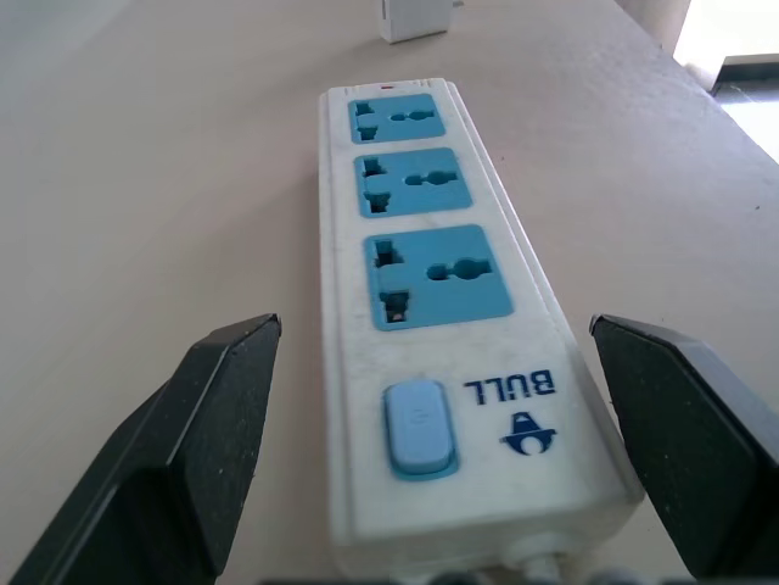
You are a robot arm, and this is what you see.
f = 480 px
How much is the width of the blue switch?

11 millimeters.

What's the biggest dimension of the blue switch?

18 millimeters.

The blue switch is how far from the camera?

84 millimeters.

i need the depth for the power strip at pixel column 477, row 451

85 millimeters.

